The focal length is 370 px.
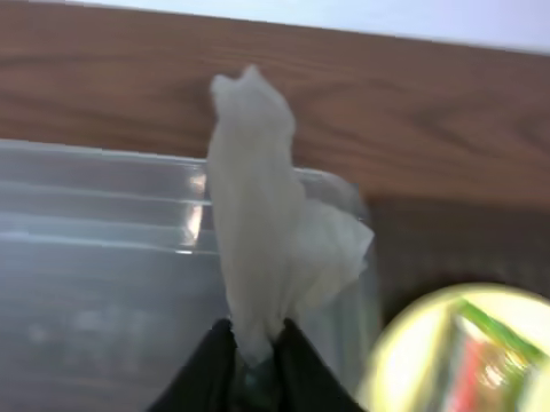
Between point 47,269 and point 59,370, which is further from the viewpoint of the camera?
point 47,269

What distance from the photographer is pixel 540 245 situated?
28.2cm

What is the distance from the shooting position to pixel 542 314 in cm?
24.3

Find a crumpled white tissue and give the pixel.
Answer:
(266, 239)

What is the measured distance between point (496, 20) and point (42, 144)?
1.341ft

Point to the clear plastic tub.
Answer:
(31,263)

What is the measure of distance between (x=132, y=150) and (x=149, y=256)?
0.088 m

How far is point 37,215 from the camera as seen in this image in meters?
0.229

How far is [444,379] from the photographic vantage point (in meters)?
0.228

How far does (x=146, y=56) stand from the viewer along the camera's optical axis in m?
0.316

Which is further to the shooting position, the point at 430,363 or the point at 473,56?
the point at 473,56

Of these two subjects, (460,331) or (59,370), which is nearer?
(59,370)

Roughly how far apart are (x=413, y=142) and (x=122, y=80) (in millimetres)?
246

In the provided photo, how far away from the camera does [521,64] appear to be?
375 millimetres

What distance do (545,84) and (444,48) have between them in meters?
0.100

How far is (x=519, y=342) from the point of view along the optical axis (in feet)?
0.777

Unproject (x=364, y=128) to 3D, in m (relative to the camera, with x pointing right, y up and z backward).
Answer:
(0.073, 0.064, -0.312)

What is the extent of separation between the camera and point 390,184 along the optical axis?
0.288 metres

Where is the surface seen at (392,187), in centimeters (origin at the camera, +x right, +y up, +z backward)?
(8.8, 1.4, -28.8)
